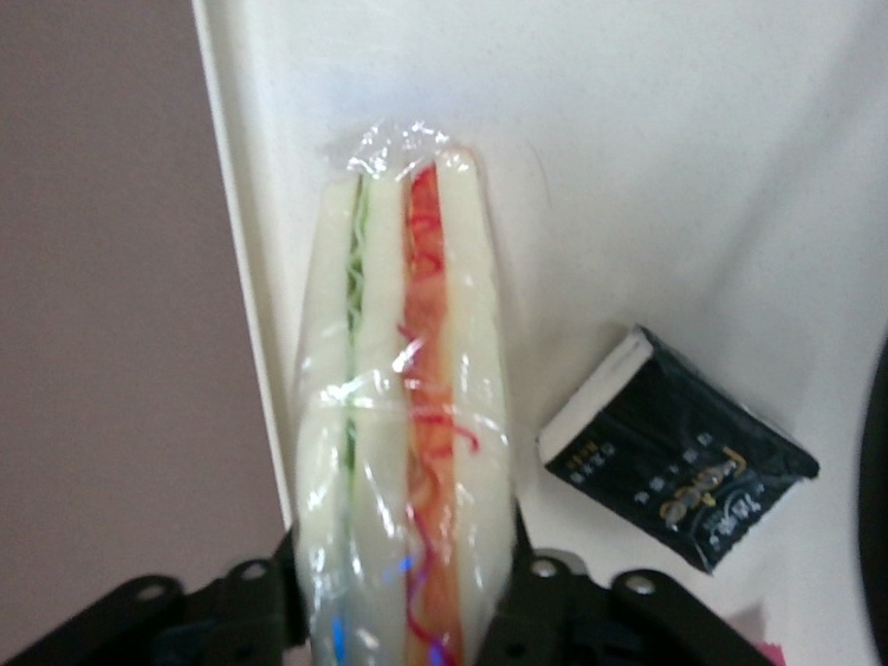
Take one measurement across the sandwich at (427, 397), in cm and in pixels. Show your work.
Real size ≈ 4.9 cm
Endpoints: (297, 397), (505, 397)
Size in pixels = 505 − 297 = 208 px
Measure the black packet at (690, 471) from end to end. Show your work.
Real size ≈ 6.8 cm
Endpoints: (582, 389), (757, 522)
Size in pixels = √((757 − 582)² + (522 − 389)²) = 220 px
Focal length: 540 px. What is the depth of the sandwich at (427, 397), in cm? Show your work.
Distance = focal length × real size ÷ size in pixels = 540 × 4.9 ÷ 208 = 12.7 cm
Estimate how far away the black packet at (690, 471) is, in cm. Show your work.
Distance = focal length × real size ÷ size in pixels = 540 × 6.8 ÷ 220 = 16.7 cm
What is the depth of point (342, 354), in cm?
12.9
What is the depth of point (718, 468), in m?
0.162
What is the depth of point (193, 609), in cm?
10.1
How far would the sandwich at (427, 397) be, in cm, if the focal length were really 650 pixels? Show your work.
Distance = focal length × real size ÷ size in pixels = 650 × 4.9 ÷ 208 = 15.3 cm
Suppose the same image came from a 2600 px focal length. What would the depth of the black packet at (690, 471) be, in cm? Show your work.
Distance = focal length × real size ÷ size in pixels = 2600 × 6.8 ÷ 220 = 80.4 cm
